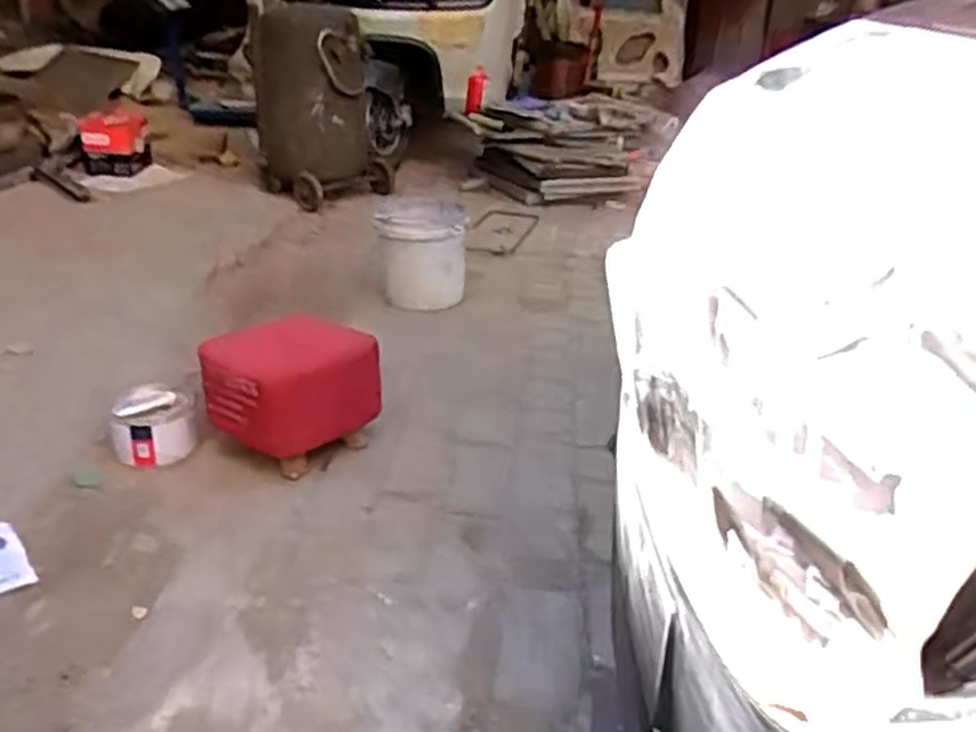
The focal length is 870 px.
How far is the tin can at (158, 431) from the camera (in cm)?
158.2
